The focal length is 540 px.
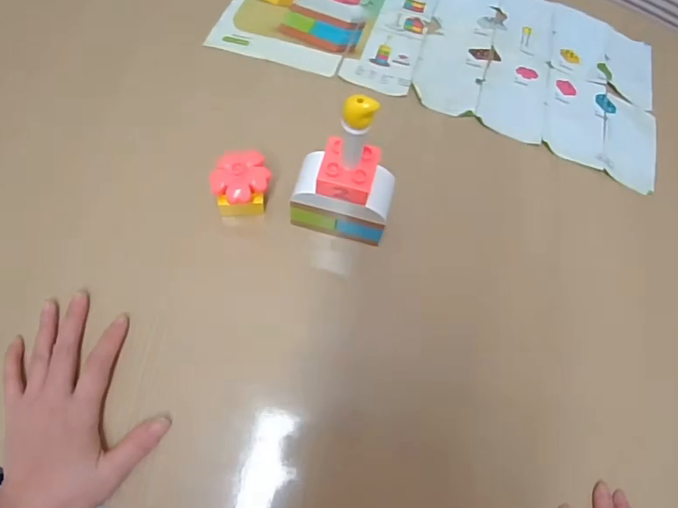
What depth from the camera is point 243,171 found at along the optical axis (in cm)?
35.4

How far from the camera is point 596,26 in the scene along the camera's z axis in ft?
1.60

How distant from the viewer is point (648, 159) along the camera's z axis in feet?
1.42

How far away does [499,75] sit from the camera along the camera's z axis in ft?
1.47

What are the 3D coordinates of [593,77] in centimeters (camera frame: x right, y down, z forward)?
(24.0, -17.5, 45.9)

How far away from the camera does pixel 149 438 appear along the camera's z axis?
31.6cm

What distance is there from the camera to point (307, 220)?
0.36m

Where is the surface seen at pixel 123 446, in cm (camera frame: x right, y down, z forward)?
(-13.7, 11.8, 30.8)

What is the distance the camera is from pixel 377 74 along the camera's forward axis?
436 millimetres

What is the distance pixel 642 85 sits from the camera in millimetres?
465

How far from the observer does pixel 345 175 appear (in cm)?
31.5

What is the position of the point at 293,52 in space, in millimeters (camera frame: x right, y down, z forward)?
(-38, -173, 440)
